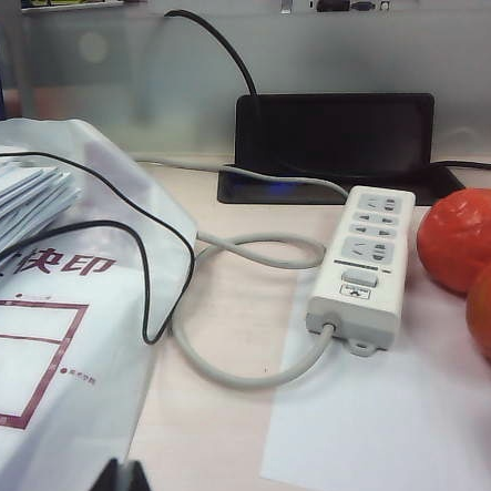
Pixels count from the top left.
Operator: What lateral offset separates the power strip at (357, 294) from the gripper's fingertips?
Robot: right by 12.6 centimeters
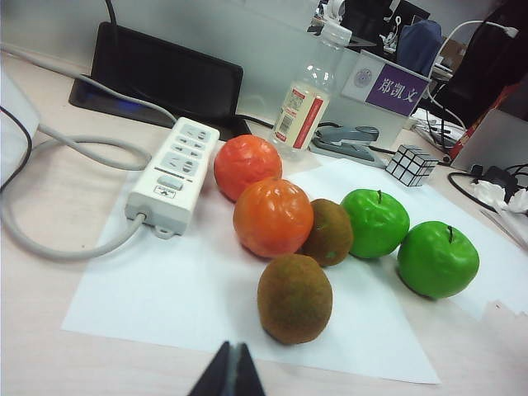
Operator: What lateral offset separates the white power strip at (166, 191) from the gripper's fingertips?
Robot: left by 8.7 centimeters
